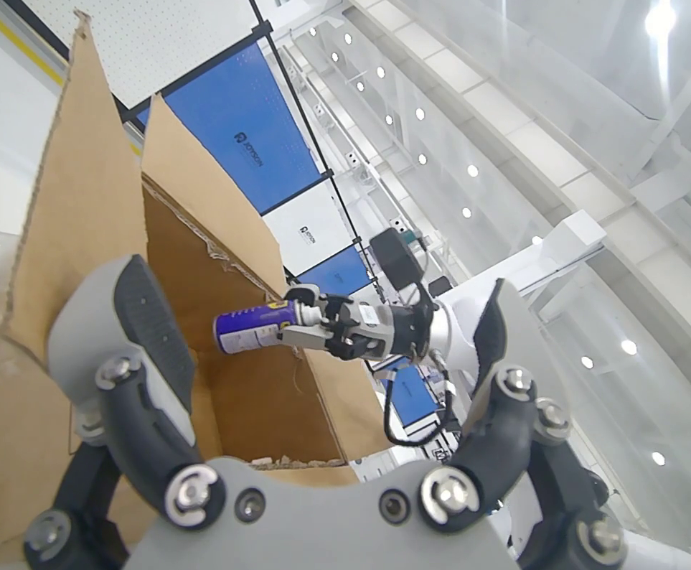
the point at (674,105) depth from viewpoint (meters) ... 4.10
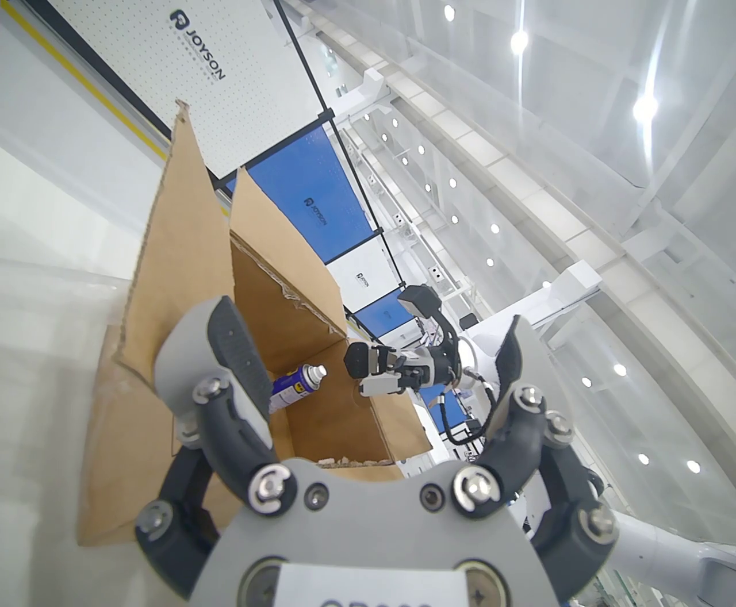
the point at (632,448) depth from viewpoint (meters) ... 5.98
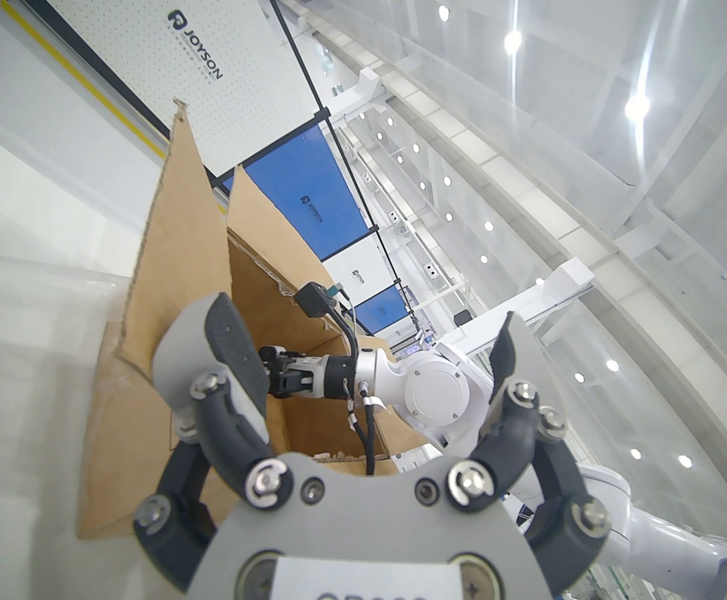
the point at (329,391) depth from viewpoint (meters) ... 0.32
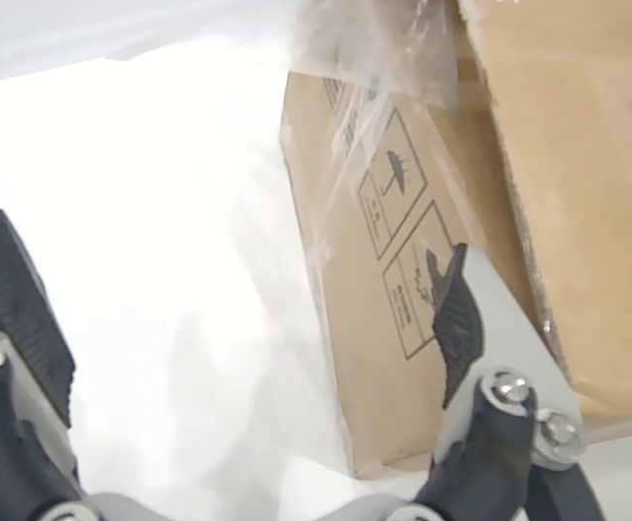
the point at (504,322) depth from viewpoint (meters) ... 0.11
